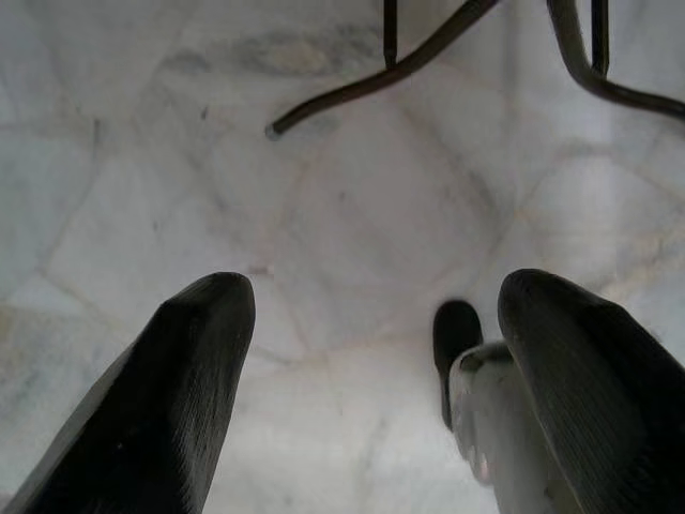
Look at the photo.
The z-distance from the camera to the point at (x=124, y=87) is 795 millimeters.
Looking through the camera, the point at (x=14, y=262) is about 780 millimeters away.
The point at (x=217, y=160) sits 719 millimeters from the camera.
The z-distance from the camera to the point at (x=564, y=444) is 76 millimeters.
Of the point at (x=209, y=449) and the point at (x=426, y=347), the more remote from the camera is the point at (x=426, y=347).
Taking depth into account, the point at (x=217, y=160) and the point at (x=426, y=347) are 450 millimeters apart.
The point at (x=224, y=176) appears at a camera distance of 715 millimeters.
